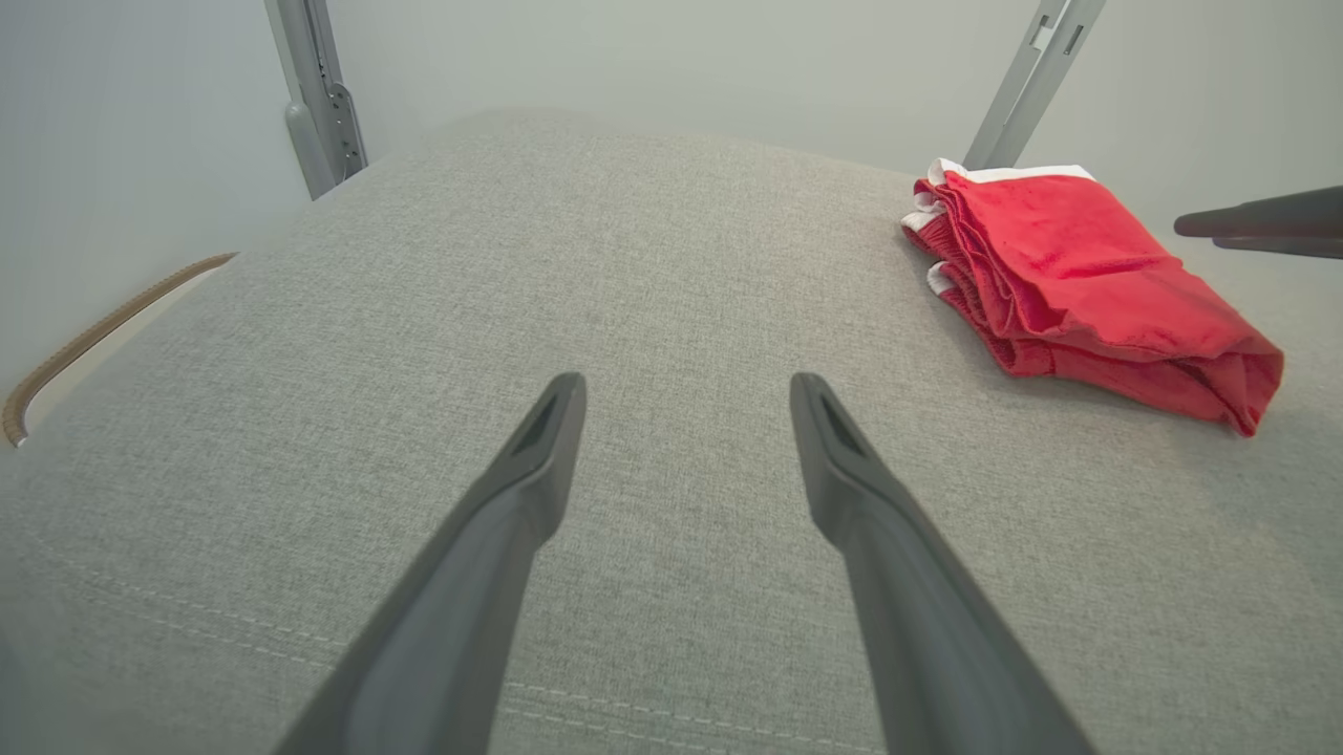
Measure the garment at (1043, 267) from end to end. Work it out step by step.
Physical size: about 19.7 cm
Edge pixels: (935, 166), (1206, 421)
Size in the image = sqrt((1206 - 935)^2 + (421 - 166)^2) = 372 px
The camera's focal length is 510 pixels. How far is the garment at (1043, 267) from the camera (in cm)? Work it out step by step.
Depth = focal length * physical size / size in the image = 510 * 19.7 / 372 = 27.0 cm
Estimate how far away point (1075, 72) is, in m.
0.649
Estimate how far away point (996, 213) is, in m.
0.281
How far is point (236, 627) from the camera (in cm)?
15.6
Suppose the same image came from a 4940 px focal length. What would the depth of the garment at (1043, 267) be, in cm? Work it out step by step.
Depth = focal length * physical size / size in the image = 4940 * 19.7 / 372 = 261.6 cm
